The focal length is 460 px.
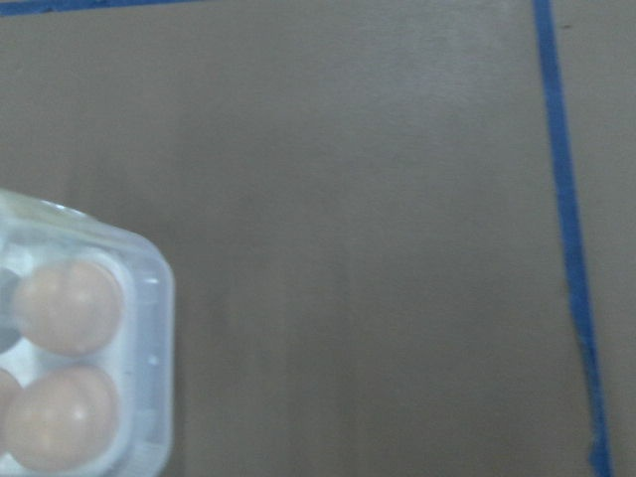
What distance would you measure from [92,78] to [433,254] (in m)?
0.229

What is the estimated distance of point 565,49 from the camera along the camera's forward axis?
256 millimetres

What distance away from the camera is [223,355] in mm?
241

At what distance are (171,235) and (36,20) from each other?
0.174 meters

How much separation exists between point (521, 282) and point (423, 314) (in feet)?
0.170

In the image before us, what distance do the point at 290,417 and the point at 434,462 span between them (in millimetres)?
73

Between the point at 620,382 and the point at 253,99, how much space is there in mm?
241

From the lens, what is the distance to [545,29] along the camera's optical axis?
0.259 meters

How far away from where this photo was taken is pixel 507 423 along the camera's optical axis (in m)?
0.222

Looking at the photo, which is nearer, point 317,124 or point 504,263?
point 504,263

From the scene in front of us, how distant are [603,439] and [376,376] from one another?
110 millimetres

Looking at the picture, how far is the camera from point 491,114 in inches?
9.93

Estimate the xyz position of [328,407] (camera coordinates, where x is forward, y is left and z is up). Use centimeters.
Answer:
(23.1, -0.5, -8.6)

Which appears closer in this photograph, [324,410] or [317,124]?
[324,410]

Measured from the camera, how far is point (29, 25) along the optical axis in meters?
0.293

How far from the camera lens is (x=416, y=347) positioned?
0.233 m

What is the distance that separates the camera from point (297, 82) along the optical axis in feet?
0.875

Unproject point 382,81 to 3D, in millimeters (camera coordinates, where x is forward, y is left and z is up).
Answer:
(262, -36, 88)

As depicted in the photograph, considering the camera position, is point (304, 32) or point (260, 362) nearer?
point (260, 362)

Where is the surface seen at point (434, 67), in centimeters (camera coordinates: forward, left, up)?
(26.1, -6.6, 9.6)

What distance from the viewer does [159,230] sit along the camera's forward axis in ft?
0.845
